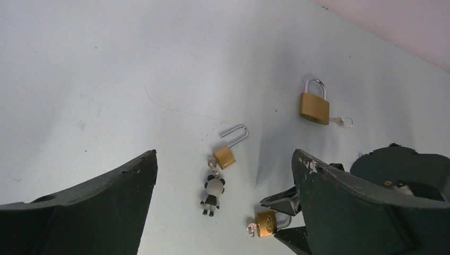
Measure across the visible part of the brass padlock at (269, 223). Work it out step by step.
Actual size ≈ 3.6 cm
Opposite edges: (266, 211), (272, 234)
Apparent size = √((272 − 266)² + (234 − 211)²) = 24 px
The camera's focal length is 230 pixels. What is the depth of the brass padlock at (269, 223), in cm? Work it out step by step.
Distance from the camera = focal length × actual size ÷ apparent size = 230 × 3.6 ÷ 24 = 34.5 cm
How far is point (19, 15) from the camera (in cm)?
33.2
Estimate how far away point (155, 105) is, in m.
0.36
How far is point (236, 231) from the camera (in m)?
0.35
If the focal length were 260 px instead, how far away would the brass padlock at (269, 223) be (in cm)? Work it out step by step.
Distance from the camera = focal length × actual size ÷ apparent size = 260 × 3.6 ÷ 24 = 39.0 cm
